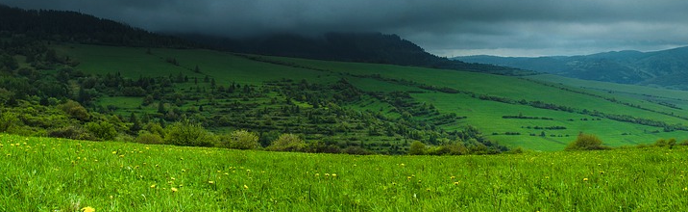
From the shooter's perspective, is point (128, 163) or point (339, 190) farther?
point (128, 163)

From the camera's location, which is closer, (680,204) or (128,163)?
(680,204)

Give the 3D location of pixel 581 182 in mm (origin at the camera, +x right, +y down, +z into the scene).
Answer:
(4266, 1365, 8061)

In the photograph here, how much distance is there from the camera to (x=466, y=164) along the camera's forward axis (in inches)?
522

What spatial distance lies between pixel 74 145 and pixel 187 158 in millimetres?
5062

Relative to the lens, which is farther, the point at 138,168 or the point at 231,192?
the point at 138,168

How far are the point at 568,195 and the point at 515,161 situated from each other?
720cm

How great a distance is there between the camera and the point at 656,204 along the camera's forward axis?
5.87 metres

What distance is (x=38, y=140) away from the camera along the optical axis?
16660 millimetres

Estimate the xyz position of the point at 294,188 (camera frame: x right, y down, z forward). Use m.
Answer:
(-0.84, 1.43, 8.08)

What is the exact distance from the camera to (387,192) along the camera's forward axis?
308 inches

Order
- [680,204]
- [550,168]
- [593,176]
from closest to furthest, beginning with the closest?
[680,204] < [593,176] < [550,168]

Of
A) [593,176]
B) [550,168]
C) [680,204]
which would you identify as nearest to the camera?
[680,204]

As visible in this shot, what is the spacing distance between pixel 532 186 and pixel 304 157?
11.2 metres

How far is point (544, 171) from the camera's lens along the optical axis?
33.8 feet

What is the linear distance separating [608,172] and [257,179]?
24.3ft

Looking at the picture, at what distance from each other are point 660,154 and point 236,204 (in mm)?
15038

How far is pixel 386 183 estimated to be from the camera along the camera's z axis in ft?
29.2

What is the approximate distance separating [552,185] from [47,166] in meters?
8.85

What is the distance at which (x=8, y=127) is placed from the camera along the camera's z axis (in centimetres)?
7639

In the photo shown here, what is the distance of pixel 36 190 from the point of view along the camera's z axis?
6.15m

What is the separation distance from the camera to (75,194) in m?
6.18

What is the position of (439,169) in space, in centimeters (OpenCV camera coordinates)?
(251, 163, 1189)
